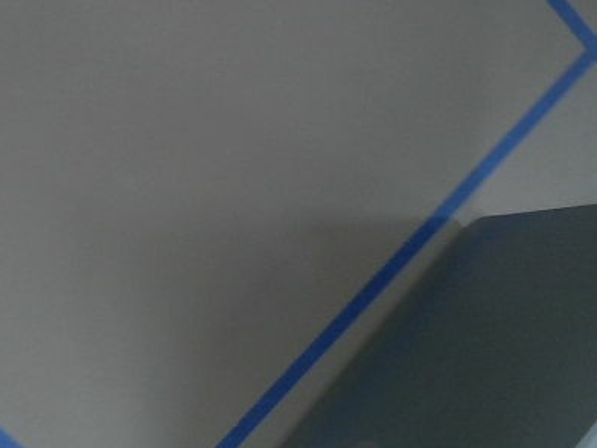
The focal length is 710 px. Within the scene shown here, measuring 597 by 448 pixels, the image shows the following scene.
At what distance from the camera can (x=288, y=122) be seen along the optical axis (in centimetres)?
40.2

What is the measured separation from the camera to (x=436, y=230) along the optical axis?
0.422 meters

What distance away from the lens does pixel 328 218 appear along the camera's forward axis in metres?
0.408

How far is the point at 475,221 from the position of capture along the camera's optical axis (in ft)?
1.403

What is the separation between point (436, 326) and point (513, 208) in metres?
0.110

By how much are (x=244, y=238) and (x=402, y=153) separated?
10.5cm

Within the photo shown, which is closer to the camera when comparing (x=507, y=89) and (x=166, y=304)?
(x=166, y=304)

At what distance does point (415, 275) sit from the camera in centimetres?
41.6

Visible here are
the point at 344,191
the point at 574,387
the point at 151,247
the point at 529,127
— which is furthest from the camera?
the point at 529,127

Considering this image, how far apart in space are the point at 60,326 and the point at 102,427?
0.060 m

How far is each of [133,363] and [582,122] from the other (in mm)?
304

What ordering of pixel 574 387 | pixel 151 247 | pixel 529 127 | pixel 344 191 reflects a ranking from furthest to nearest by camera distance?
pixel 529 127 → pixel 344 191 → pixel 151 247 → pixel 574 387

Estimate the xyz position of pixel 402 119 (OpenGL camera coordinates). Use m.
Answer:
(0.060, 0.060, -0.420)

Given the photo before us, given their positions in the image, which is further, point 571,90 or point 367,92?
point 571,90

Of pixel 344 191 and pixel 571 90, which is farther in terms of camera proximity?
pixel 571 90

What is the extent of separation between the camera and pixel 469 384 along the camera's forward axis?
30.1 centimetres

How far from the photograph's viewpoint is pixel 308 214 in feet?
1.328

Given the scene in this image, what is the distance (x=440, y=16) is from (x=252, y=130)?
13.0 cm

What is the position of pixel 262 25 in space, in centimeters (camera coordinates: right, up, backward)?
(-2.0, 11.0, -39.9)

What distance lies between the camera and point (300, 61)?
0.405 m

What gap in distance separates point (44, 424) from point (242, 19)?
0.246 m

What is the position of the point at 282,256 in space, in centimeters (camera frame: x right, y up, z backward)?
(-0.9, -1.9, -40.1)

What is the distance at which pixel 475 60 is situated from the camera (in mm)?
431
